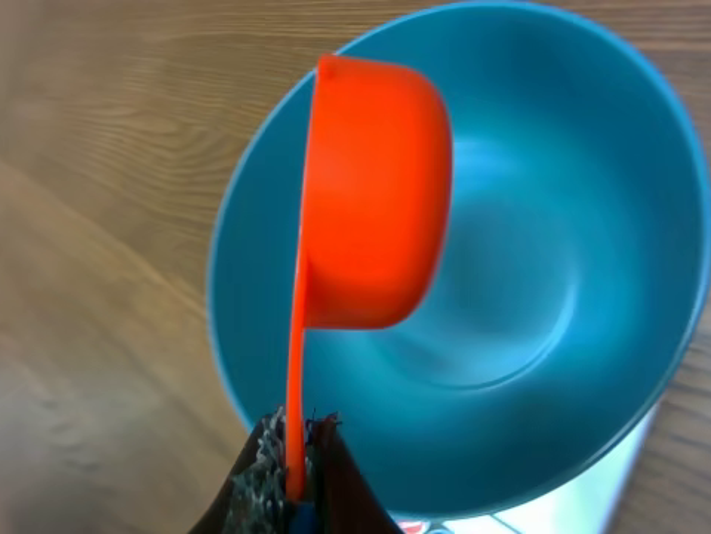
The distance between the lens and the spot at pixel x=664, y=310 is 139 millimetres.
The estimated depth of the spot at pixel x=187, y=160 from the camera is 400 millimetres.
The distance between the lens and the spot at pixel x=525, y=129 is 193 millimetres.
